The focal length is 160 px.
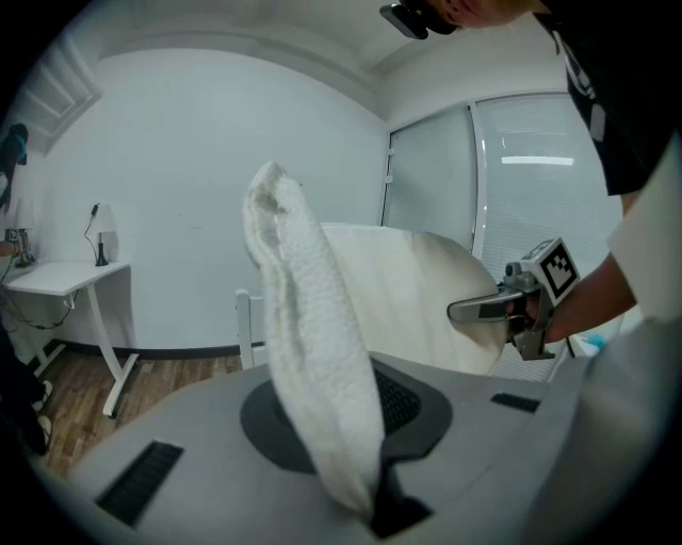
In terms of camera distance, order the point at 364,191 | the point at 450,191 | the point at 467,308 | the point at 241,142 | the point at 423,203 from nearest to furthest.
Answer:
the point at 467,308 < the point at 241,142 < the point at 450,191 < the point at 423,203 < the point at 364,191

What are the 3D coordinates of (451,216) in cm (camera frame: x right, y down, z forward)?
(86.7, -44.6, 110.1)

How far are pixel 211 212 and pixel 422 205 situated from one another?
1688 millimetres

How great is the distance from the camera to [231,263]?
3.436 ft

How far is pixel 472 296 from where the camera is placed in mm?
181

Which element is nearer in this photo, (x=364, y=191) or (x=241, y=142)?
(x=241, y=142)

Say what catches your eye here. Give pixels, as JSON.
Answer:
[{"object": "cushion", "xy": [308, 351]}, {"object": "white desk", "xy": [65, 279]}]

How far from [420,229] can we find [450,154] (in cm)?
71.7

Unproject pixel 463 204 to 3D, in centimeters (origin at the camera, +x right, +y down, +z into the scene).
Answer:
(92.7, -52.1, 101.4)

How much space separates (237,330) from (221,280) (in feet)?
1.464

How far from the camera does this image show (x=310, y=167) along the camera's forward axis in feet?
3.964

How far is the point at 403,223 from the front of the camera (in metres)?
1.487

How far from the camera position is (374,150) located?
150.0cm

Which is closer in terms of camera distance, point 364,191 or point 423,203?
point 423,203

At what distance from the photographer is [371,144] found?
1460mm

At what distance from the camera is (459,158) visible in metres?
0.971

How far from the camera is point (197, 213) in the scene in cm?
84.5

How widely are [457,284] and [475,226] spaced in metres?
1.158
